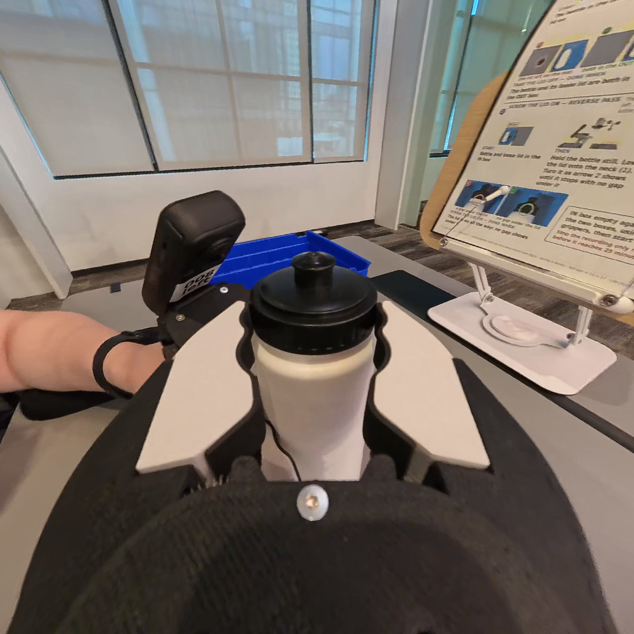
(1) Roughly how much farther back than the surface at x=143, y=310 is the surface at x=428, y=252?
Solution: 224.6 cm.
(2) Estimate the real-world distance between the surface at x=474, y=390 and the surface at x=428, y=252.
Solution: 298.0 cm.
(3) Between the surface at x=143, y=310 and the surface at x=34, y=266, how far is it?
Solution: 236.5 cm.
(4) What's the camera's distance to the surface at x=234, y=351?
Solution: 9.4 cm.
